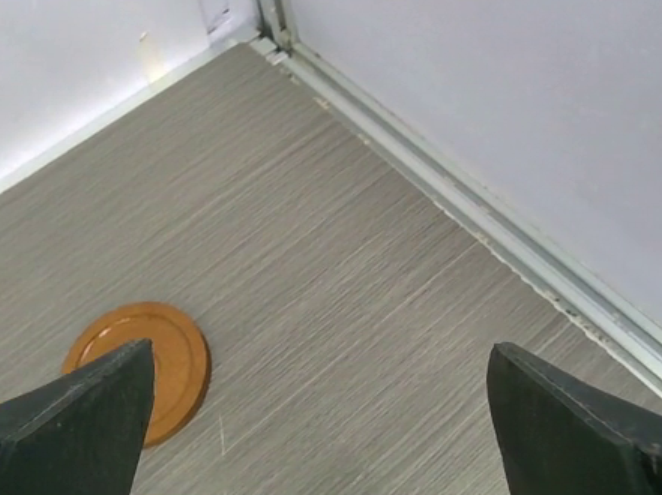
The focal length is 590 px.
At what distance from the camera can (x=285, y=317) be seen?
43.3cm

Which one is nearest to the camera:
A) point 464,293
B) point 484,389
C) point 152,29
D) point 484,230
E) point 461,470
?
point 461,470

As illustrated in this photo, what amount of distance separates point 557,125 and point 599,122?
0.035 meters

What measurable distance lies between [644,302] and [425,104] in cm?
23.1

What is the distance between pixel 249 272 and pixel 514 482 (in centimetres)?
34.7

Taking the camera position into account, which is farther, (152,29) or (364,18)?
(152,29)

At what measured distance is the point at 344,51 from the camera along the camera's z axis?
0.560 meters

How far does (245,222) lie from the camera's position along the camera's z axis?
482 millimetres

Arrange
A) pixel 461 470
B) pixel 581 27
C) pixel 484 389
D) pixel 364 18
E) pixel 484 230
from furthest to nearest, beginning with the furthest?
pixel 364 18 > pixel 484 230 > pixel 484 389 > pixel 461 470 > pixel 581 27

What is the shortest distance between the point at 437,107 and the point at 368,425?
0.865ft

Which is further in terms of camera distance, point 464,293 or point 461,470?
point 464,293

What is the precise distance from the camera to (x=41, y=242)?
0.497m

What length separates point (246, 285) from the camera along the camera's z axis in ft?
1.480

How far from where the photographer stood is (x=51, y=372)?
0.431m

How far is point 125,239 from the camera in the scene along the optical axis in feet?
1.599

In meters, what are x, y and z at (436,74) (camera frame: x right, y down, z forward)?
(0.082, -0.134, 0.467)

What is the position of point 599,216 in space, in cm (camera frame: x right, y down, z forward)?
(18.6, -2.1, 41.1)

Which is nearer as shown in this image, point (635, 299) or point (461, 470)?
point (461, 470)

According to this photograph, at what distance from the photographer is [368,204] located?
1.566 ft

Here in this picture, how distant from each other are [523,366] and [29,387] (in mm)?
410

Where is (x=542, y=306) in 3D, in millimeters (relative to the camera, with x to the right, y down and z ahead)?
(149, 42, 414)

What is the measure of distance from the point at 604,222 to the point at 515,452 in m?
0.327

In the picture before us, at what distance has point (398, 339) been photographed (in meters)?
0.413
